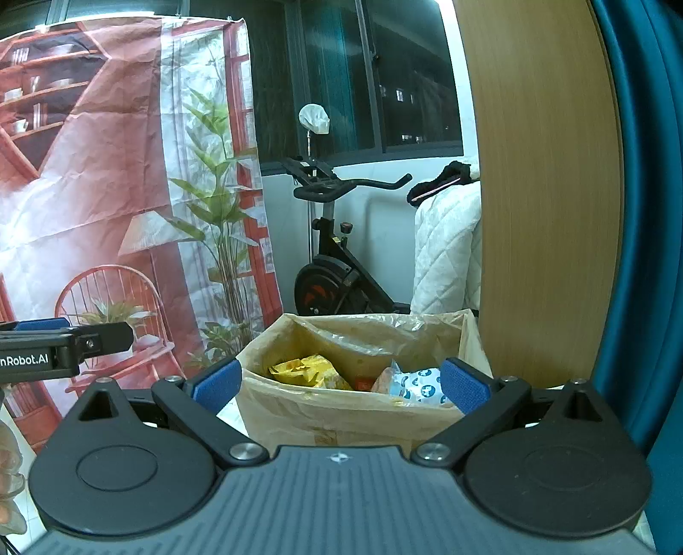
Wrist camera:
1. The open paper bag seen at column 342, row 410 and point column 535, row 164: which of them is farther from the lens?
Point column 535, row 164.
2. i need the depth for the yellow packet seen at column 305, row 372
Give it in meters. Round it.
0.43 meters.
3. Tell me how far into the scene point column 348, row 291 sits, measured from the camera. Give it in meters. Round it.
1.38 meters.
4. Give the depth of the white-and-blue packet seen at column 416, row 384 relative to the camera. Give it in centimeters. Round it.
34 centimeters.
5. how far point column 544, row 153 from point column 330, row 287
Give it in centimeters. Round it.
110 centimeters.
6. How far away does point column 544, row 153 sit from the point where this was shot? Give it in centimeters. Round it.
48 centimeters.
